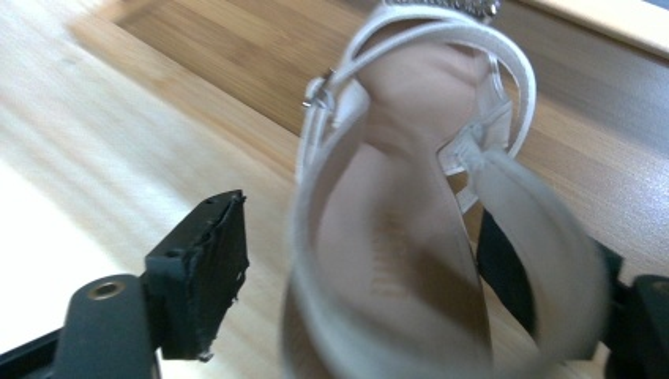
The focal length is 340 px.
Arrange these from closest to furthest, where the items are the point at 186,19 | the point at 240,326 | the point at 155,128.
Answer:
the point at 240,326 < the point at 155,128 < the point at 186,19

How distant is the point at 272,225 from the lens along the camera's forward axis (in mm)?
161

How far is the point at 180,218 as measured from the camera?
0.161 metres

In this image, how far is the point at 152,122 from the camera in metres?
0.187

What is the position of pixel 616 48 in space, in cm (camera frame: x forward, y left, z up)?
(22.0, -18.2, 9.1)

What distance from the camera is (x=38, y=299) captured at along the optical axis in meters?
0.141

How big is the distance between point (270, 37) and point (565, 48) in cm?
18.8

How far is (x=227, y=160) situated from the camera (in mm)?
177

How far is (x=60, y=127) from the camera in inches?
7.22

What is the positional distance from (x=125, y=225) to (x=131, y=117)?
0.065 metres

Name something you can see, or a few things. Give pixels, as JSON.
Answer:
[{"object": "white strappy sandal", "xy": [411, 196]}]

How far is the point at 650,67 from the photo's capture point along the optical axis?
212mm

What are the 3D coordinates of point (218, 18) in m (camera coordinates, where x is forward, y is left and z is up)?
(0.220, 0.074, 0.110)

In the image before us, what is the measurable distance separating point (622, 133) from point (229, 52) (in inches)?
8.96

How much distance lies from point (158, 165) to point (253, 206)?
0.055 metres

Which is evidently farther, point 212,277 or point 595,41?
point 595,41

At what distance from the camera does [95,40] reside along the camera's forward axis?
20.4 centimetres

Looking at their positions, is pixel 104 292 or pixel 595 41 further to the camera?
pixel 595 41
